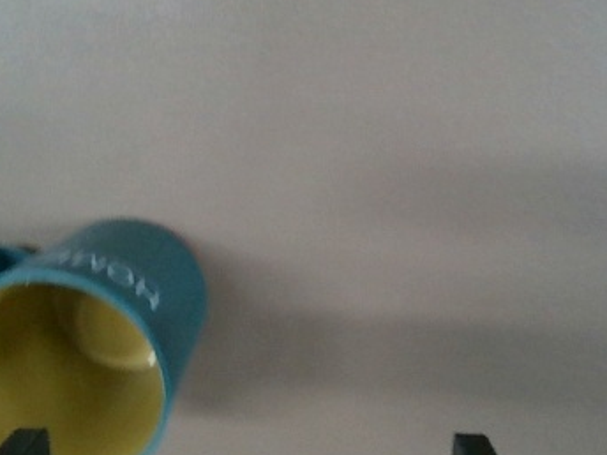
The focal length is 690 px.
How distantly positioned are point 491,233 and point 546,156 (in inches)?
1.66

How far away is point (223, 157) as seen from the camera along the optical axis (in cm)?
30.6

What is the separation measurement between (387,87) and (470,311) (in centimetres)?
11.1

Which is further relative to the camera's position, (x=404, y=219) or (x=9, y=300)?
(x=404, y=219)

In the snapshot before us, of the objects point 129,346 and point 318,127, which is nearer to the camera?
point 318,127

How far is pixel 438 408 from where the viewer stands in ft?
1.093

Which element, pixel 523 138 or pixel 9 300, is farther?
pixel 523 138

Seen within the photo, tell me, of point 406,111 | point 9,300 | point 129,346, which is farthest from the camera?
point 129,346

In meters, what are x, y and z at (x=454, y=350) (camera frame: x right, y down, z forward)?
(0.071, 0.058, 0.326)

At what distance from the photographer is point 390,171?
306 mm

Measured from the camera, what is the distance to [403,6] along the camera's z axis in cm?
28.8

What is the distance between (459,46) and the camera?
0.957 ft

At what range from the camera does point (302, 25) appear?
11.46 inches

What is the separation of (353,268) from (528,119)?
0.103 m

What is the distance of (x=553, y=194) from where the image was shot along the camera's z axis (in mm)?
306

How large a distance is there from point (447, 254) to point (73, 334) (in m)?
0.181

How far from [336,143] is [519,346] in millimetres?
130

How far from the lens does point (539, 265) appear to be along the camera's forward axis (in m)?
0.314

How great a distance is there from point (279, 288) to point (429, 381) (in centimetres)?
8.5

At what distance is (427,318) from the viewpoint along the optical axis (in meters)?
0.322

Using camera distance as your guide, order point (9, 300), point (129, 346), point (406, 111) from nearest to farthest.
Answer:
point (9, 300)
point (406, 111)
point (129, 346)

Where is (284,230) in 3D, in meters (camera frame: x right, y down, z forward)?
(-0.008, 0.001, 0.314)

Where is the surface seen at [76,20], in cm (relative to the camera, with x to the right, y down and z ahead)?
(-9.9, -9.0, 29.3)
